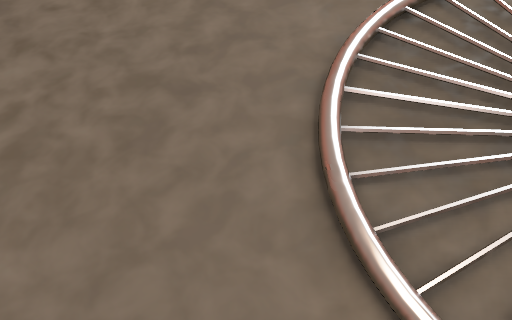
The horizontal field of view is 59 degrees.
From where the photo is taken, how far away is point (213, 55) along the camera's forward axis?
529 mm

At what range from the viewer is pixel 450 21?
547 mm

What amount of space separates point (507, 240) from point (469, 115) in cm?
14.8

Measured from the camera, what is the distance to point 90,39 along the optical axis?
562 mm

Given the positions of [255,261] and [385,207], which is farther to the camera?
[385,207]

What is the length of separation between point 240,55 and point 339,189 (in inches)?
9.03

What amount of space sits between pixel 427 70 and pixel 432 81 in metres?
0.02

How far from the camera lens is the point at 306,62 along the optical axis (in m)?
0.51

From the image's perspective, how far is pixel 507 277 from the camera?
339mm

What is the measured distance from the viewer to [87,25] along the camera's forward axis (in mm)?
582

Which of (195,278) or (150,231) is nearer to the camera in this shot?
(195,278)

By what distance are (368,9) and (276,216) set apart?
329 mm

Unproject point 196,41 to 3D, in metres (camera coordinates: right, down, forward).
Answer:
(-0.072, -0.144, 0.548)

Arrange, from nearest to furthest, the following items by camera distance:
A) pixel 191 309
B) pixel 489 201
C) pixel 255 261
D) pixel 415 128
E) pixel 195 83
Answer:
pixel 191 309 < pixel 255 261 < pixel 489 201 < pixel 415 128 < pixel 195 83

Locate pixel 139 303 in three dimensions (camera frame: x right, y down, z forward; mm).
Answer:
(-88, 108, 341)

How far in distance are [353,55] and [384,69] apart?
4.0cm

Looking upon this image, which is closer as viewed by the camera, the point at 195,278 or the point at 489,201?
the point at 195,278

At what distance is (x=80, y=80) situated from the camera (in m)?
0.51

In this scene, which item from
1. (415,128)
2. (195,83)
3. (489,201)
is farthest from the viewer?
(195,83)

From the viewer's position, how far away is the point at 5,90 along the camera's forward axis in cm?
50.8

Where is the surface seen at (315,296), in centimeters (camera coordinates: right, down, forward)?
(4.4, 10.2, 33.7)

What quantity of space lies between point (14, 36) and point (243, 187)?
1.270 ft

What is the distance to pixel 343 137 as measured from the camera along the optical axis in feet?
1.43
